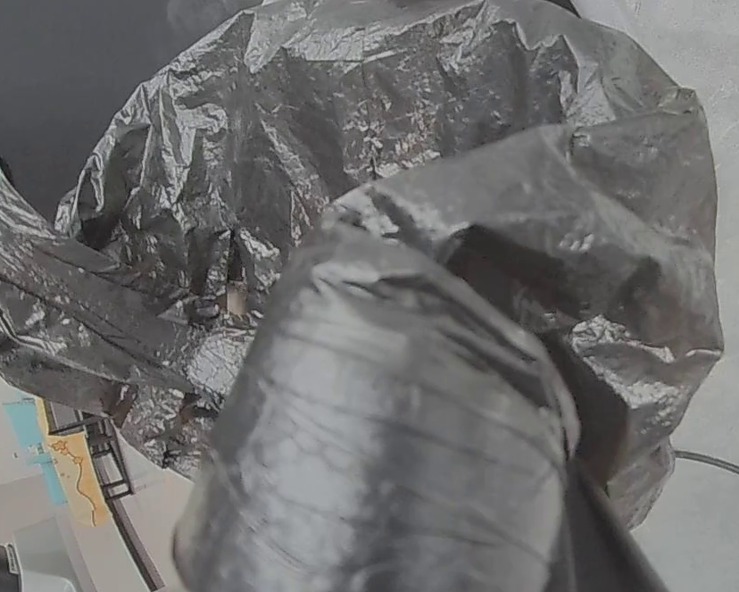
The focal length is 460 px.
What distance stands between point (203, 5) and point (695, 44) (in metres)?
0.394

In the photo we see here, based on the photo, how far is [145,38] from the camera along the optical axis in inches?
12.79

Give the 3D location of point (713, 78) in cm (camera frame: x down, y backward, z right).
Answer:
(-14.2, -22.2, 22.0)

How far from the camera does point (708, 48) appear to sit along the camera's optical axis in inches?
8.58

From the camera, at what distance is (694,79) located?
232 millimetres

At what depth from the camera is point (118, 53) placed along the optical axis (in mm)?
314

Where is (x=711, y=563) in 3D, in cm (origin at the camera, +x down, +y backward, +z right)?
(24.8, -30.1, 26.7)

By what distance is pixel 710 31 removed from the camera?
0.212m

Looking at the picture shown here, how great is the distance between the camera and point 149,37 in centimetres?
32.7

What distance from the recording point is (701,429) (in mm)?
286

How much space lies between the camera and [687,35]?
226 millimetres

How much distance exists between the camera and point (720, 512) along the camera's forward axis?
11.27 inches

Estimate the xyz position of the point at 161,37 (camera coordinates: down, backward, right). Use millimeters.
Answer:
(-188, -332, -174)
